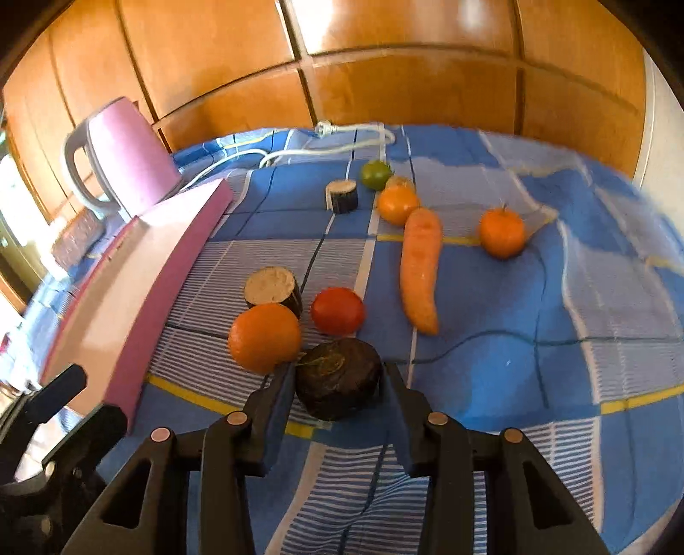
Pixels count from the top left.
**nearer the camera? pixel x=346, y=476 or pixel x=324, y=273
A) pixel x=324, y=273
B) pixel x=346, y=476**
B

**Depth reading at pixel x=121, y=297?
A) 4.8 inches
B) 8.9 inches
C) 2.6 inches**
B

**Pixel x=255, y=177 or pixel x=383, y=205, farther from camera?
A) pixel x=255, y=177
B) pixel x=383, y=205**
A

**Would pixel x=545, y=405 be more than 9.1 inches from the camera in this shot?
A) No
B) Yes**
A

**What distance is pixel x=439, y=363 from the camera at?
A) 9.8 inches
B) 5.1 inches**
B

